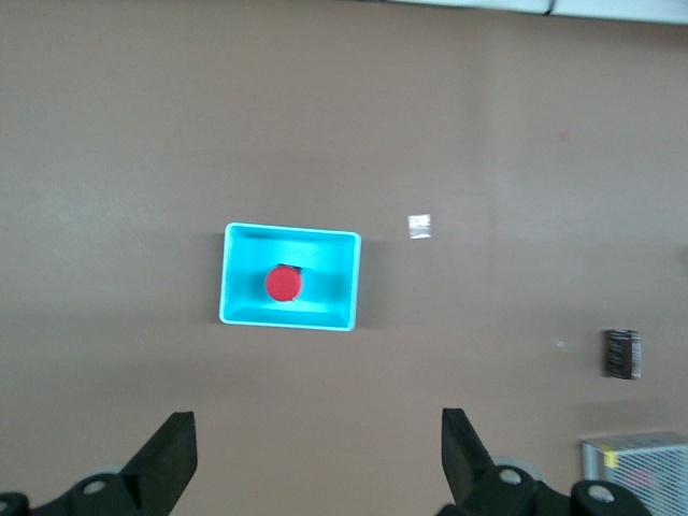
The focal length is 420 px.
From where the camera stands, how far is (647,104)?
56.1 centimetres

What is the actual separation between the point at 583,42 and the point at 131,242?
2.106ft

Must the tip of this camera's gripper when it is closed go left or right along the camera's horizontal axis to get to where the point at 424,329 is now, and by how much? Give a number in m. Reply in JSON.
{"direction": "right", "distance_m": 0.110}

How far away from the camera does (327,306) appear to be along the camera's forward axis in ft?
1.742

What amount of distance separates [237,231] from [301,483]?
32.9cm

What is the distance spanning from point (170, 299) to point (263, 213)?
0.516 feet

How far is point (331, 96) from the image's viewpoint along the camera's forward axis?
0.527m

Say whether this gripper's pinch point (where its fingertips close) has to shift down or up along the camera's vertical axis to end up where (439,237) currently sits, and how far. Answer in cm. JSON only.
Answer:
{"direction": "up", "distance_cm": 9.5}

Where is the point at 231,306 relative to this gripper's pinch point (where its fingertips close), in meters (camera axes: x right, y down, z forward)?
(-0.126, -0.010, 0.325)

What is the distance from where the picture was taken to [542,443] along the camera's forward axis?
21.82 inches

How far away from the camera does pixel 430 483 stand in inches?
21.38

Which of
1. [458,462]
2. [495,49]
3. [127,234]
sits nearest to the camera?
[458,462]

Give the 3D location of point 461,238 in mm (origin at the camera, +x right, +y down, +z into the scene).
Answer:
(149, -32, 543)

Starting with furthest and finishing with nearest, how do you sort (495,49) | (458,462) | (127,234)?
(495,49) → (127,234) → (458,462)

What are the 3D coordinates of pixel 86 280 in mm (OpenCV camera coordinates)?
(-319, 21, 506)

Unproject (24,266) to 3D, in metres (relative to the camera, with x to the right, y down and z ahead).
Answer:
(-0.391, 0.004, 0.499)

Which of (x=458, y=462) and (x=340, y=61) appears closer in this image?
(x=458, y=462)

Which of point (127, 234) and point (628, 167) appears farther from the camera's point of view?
point (628, 167)

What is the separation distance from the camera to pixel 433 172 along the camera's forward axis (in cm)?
53.9

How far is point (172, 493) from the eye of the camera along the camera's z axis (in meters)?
0.129

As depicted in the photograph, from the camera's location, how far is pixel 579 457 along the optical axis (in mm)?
558

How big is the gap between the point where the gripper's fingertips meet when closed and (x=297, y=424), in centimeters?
39.5

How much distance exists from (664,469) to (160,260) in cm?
69.6

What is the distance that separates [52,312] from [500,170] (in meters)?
0.591

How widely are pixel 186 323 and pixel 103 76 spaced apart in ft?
1.043

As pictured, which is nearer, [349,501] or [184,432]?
[184,432]

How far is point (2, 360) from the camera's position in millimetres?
499
